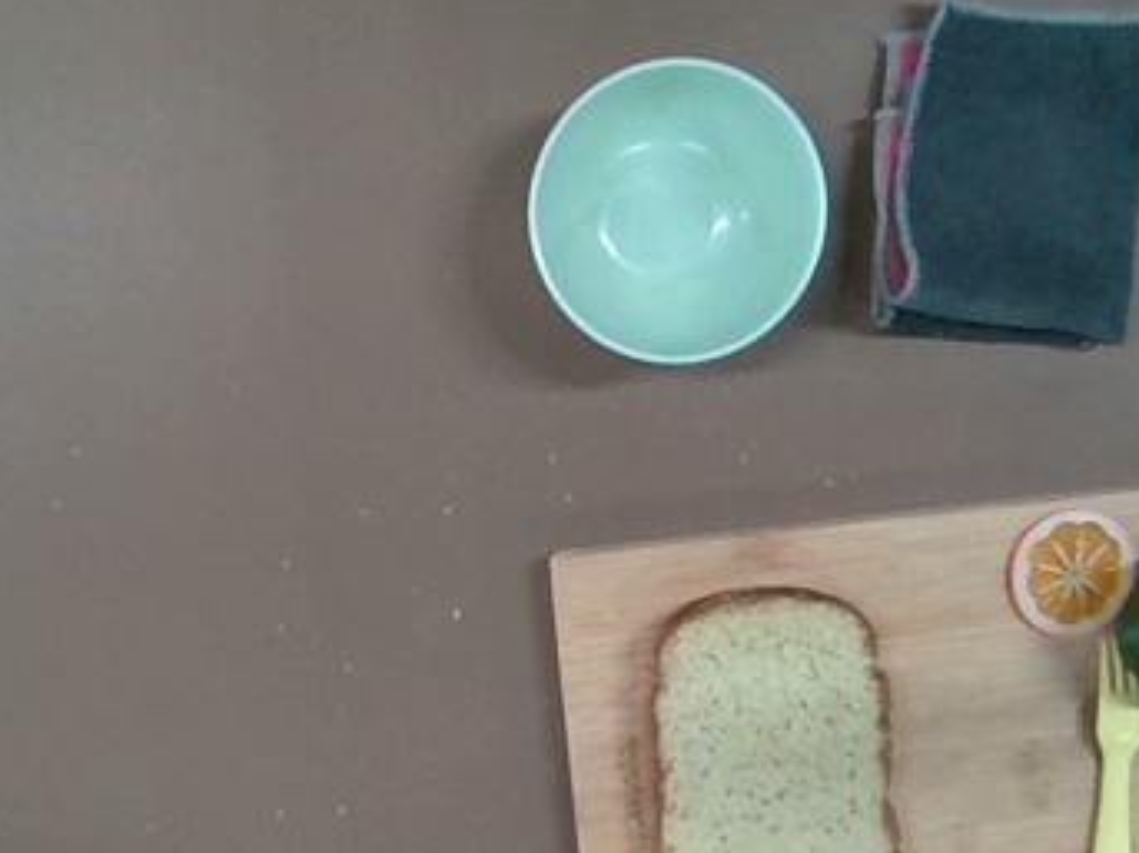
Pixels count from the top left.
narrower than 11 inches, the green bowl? yes
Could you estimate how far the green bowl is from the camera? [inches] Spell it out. twenty-two inches
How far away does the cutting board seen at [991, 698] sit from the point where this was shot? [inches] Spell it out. twenty-three inches
